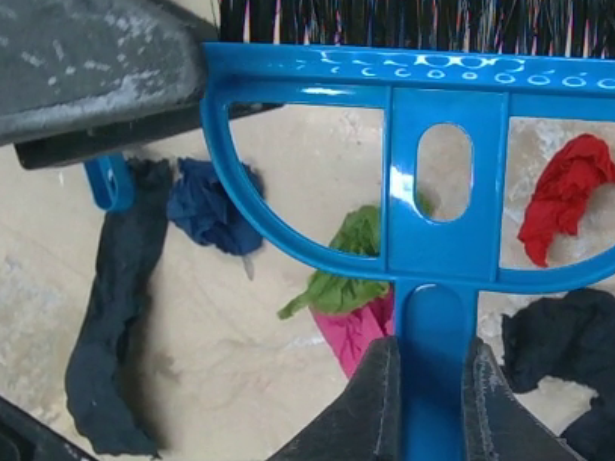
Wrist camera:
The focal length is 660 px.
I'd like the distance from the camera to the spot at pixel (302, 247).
~150mm

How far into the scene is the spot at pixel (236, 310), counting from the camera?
~349mm

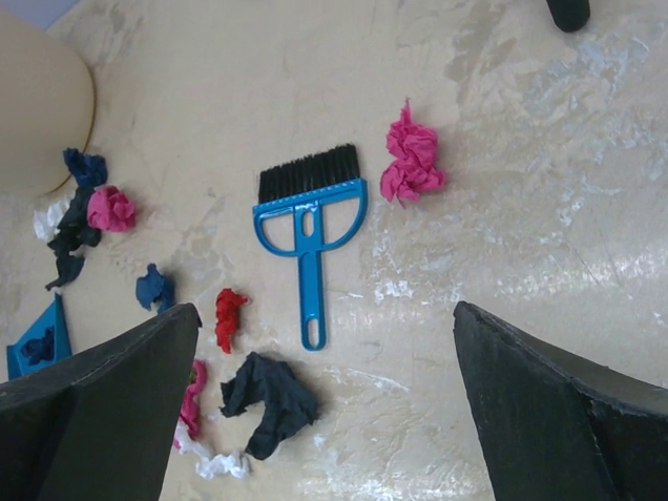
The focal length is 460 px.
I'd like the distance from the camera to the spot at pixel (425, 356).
~304mm

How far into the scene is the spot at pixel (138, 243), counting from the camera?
~486mm

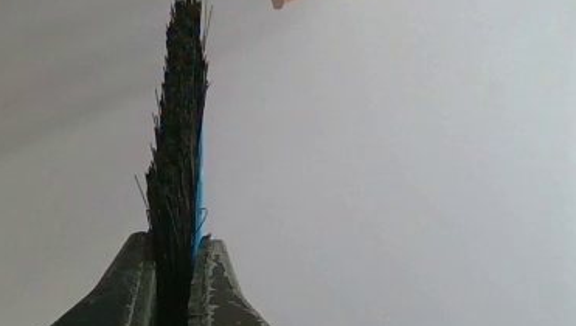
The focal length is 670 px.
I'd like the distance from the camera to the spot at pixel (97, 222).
~696mm

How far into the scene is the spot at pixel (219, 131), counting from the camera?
~729mm

